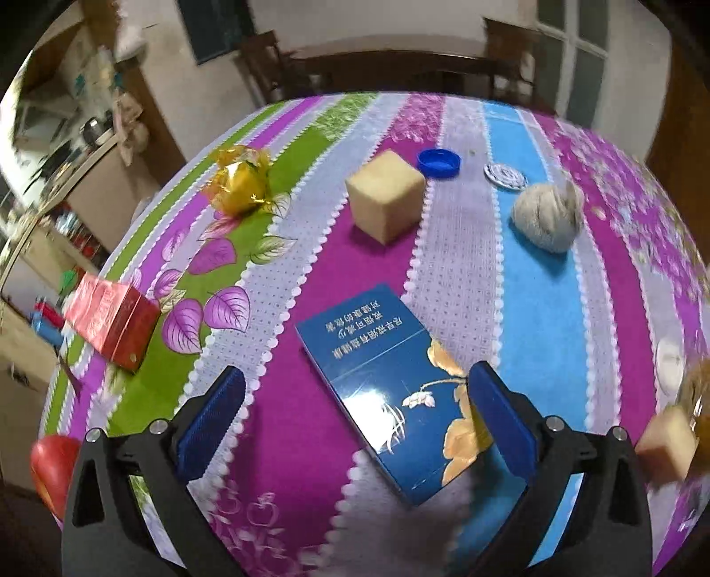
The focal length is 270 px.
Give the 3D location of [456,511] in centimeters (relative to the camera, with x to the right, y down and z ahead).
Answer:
(4.4, 9.7, 8.8)

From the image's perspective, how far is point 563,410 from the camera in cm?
10.2

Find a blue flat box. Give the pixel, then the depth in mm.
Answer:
[382, 377], 115 mm

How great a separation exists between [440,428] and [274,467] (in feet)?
0.266

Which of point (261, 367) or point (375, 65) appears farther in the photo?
point (375, 65)

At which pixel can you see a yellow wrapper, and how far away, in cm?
(240,184), 19.7 cm

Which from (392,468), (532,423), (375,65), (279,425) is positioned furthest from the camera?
(375,65)

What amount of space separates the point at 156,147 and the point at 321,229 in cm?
144.6

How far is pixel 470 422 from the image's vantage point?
0.100 m

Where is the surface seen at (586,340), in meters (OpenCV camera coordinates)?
(0.136, 0.028, 0.118)

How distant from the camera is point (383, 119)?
0.299 metres

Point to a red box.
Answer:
(110,322)

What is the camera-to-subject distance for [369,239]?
18.1 centimetres

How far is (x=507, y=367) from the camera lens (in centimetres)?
12.2

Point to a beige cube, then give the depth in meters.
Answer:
(384, 195), 0.147 meters

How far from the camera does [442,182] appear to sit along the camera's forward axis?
0.208 metres

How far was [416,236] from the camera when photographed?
17.7cm

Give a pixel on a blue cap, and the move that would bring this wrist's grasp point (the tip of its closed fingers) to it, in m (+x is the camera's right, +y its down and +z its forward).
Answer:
(438, 163), offset (0.074, -0.153, 0.089)

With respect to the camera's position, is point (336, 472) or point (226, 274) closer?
point (336, 472)

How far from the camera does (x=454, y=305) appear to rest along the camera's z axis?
14.6 centimetres

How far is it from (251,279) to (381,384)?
115 mm

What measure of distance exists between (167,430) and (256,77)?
192.0cm

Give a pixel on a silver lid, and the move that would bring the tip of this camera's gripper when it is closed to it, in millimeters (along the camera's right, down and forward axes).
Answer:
(506, 177), offset (131, -137, 68)
